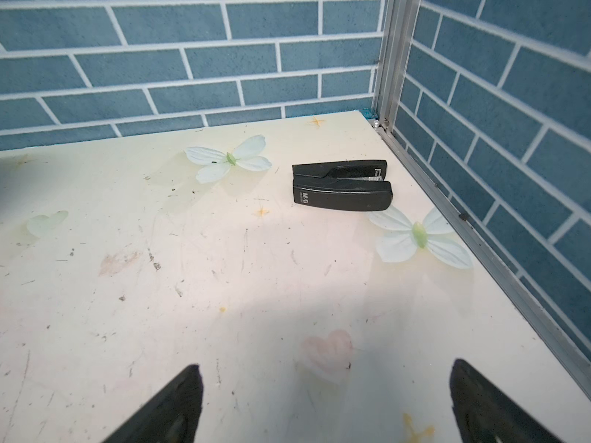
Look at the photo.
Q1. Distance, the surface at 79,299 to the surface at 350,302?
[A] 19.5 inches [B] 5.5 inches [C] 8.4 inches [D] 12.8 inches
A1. C

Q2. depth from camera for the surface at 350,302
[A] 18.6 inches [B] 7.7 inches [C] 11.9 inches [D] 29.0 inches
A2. B

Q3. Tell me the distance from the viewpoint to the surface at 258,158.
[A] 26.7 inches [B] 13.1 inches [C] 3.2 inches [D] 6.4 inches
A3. B

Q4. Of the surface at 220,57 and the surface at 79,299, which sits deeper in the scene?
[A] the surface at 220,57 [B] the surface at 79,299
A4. A

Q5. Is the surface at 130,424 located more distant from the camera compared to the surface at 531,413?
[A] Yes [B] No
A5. B

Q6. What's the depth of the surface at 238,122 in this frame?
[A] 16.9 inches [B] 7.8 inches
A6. A

